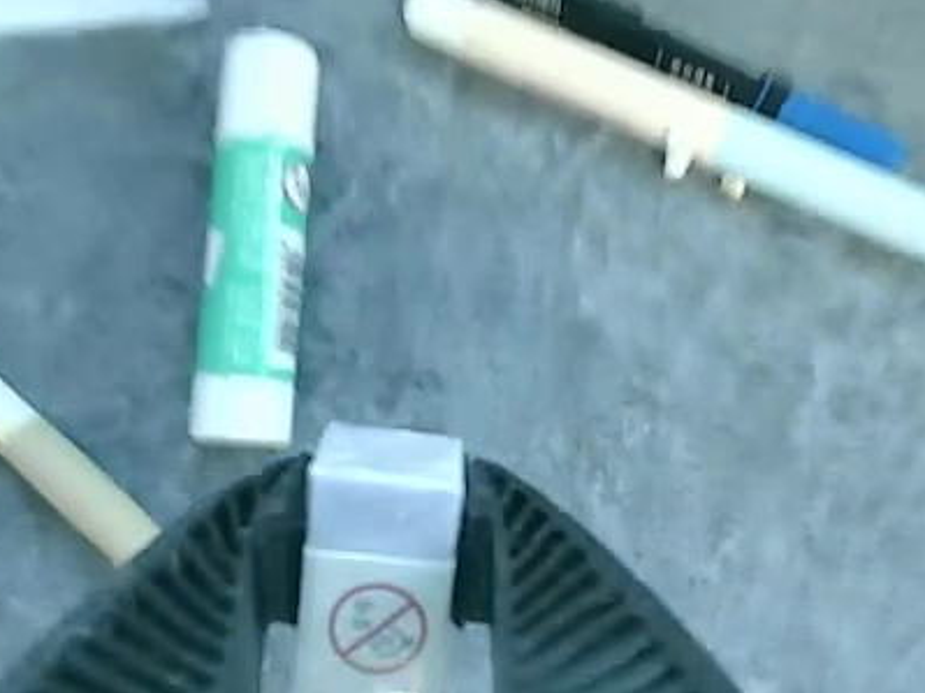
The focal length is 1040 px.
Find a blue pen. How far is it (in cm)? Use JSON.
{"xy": [596, 12], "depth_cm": 21.8}
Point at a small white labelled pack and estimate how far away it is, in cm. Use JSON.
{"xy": [374, 615], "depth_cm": 11.7}
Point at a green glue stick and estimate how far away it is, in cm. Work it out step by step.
Pixel: (249, 230)
Edge pixels: (239, 443), (272, 32)
Apparent size = sqrt((272 - 239)^2 + (443 - 32)^2) = 412 px
Real size: about 8.3 cm
Depth = focal length * real size / apparent size = 1040 * 8.3 / 412 = 21.0 cm
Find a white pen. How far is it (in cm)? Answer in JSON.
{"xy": [736, 140], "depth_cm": 21.2}
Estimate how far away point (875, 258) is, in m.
0.213
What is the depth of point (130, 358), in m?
0.218
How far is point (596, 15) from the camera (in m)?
0.218
